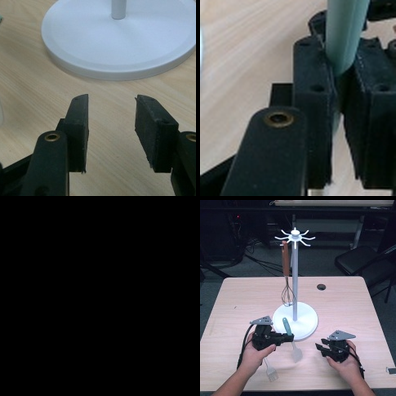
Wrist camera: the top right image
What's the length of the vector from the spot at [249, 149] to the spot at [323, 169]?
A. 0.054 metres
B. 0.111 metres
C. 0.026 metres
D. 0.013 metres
C
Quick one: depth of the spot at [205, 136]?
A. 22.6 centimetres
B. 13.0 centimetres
A
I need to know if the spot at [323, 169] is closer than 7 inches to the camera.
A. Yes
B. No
A
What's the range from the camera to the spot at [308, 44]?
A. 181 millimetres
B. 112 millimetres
B
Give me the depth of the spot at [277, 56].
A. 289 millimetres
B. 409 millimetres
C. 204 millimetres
A
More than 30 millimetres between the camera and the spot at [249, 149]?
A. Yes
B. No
A
